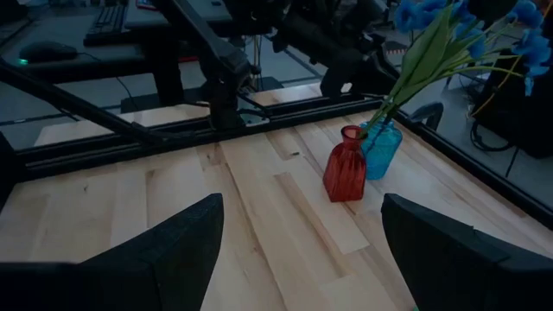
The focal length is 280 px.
Once the picture is given a quarter turn to the right, is the blue blossom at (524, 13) positioned lower or higher than the red vase at (346, 165)? lower
Suppose the blue vase at (378, 155) was accidentally set down in the blue blossom's spot. To return it, should it go right or left in this view? left
If the red vase at (346, 165) is the target, is a leftward correction in the camera view the wrong move? yes
Which side of the blue vase at (378, 155) would you tap to send it toward the middle of the picture, right or left? right
Should the photographer's focus distance for the blue blossom be set nearer or farther compared with that for the red vase at (346, 165)? nearer
